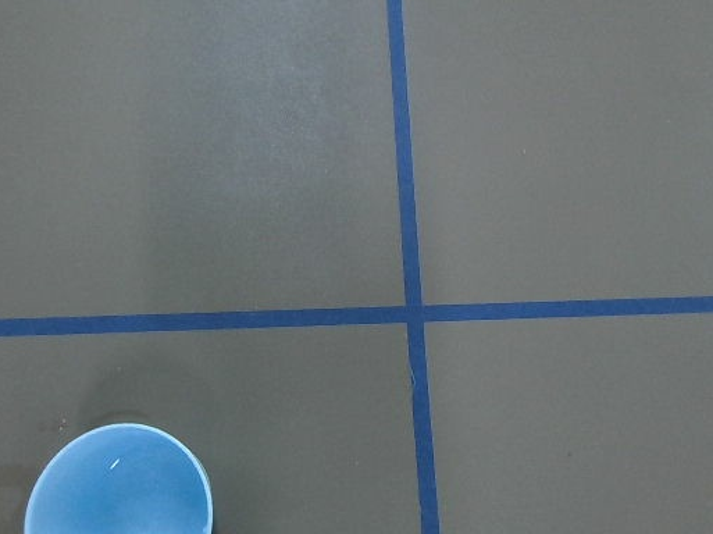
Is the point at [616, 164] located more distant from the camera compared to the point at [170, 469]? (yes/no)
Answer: yes
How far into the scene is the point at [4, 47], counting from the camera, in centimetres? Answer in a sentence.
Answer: From the viewpoint of this photo, the point at [4, 47] is 39.0 centimeters away.
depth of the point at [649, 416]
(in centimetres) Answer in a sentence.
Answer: The camera is separated from the point at [649, 416] by 38.1 centimeters.
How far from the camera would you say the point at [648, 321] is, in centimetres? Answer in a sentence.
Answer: Measured from the camera, the point at [648, 321] is 39.4 centimeters away.
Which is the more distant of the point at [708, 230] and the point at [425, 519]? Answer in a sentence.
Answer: Of the point at [708, 230] and the point at [425, 519], the camera is farther from the point at [708, 230].
